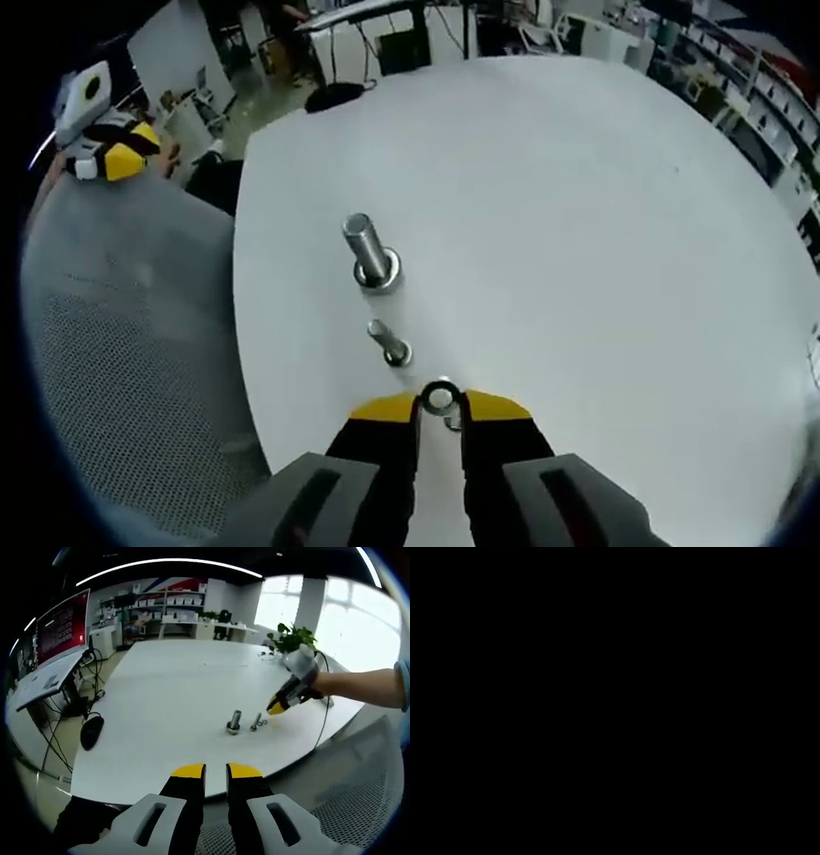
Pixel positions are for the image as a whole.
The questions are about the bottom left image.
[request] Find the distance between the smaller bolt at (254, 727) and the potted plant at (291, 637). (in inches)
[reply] 33 in
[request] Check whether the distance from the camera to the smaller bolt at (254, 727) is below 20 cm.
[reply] no
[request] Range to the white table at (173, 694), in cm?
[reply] 46 cm
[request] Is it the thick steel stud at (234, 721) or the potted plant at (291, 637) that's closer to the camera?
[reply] the thick steel stud
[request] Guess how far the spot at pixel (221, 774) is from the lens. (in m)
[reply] 0.26 m
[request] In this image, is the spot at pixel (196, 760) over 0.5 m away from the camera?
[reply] no
